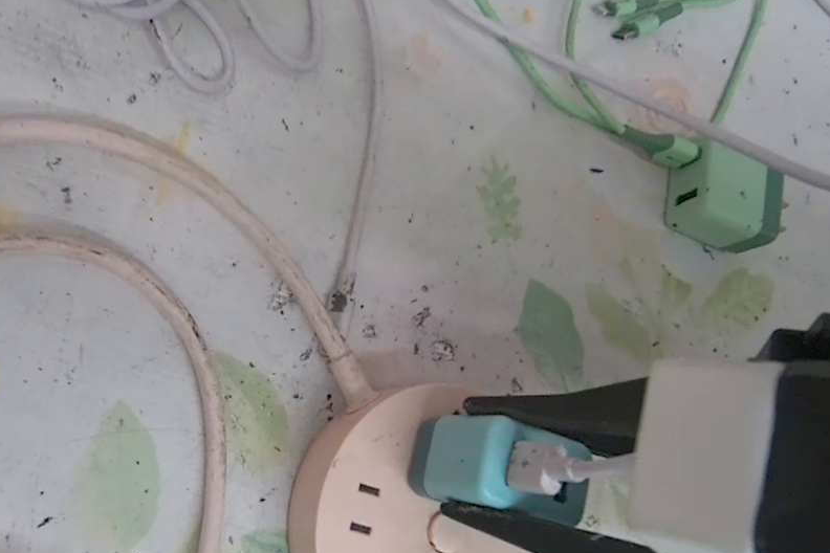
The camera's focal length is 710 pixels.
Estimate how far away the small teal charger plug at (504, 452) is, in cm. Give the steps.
Physical size: about 2.5 cm
Opposite edges: (494, 507), (510, 420)
Size in the image = sqrt((510 - 494)^2 + (507 - 420)^2) = 88 px
Distance from the camera = focal length * physical size / size in the image = 710 * 2.5 / 88 = 20.2 cm
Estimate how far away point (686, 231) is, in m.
0.334
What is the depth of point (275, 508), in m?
0.261
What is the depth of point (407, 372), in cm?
28.4
